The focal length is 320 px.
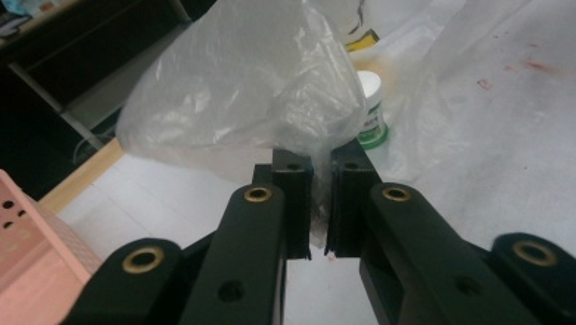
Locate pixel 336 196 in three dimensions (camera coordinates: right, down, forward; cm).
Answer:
(1.4, 1.0, 9.1)

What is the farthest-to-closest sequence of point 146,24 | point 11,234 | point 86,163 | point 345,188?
point 146,24
point 86,163
point 11,234
point 345,188

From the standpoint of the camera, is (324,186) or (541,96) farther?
(541,96)

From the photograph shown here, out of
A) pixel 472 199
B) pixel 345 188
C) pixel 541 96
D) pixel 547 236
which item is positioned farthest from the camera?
pixel 541 96

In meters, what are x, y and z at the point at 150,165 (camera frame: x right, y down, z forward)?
(-0.158, 0.003, 0.372)

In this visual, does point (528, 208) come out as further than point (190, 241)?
No

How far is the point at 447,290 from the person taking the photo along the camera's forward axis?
51 millimetres

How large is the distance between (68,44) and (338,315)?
1.645 meters

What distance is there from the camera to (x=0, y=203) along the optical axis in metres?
0.304

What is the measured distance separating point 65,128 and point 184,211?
1485 mm

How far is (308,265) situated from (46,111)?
1.594 meters

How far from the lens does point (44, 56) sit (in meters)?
1.331

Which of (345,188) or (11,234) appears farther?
(11,234)

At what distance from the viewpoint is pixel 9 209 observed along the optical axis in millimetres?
310

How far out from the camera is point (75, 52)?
1411 millimetres

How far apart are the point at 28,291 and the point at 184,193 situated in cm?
16.6

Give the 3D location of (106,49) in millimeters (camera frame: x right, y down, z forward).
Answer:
(-844, -529, 1506)

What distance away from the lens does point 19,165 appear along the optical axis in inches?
58.17

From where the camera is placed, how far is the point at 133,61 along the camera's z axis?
5.316 feet

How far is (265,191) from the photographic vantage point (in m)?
0.082

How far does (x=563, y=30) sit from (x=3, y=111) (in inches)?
69.02

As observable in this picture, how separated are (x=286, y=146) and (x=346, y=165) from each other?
0.072 feet

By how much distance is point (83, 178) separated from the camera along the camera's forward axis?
437mm
